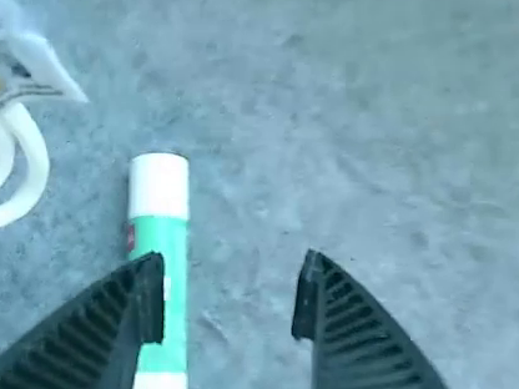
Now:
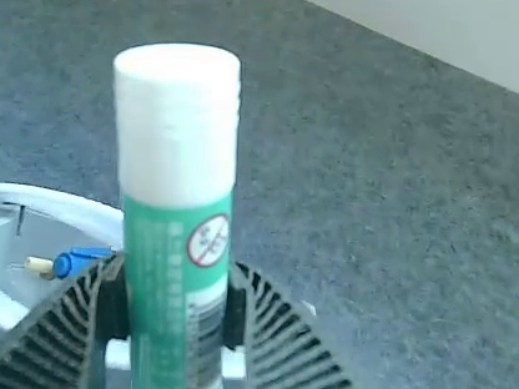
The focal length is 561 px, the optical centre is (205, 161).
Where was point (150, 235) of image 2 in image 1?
moved
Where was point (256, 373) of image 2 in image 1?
on the gripper
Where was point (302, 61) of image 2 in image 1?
out of view
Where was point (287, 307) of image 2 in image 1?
on the gripper
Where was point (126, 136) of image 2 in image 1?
moved
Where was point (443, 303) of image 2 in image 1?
[495, 175]
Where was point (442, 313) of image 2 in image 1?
[491, 192]
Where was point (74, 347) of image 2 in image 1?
on the gripper
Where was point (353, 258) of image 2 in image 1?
[359, 86]
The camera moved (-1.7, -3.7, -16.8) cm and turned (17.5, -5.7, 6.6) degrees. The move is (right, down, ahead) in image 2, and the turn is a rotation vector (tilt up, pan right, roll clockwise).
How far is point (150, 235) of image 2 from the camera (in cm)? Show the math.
In image 1: it moved, so can't triangulate
Depth ≈ 10.8 cm
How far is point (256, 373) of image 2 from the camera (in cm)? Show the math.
In image 1: it moves with the camera, so can't triangulate
Depth ≈ 9.2 cm
